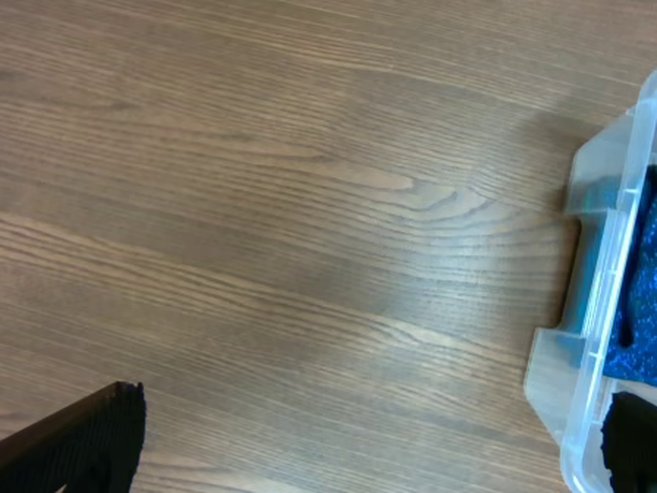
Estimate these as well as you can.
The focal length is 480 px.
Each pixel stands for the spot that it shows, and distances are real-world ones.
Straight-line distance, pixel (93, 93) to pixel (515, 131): 37.9 cm.
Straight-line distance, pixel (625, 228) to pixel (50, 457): 29.8 cm.
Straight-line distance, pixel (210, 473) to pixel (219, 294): 15.6 cm.
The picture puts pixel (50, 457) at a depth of 7.4 cm.
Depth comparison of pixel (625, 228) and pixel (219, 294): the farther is pixel (219, 294).
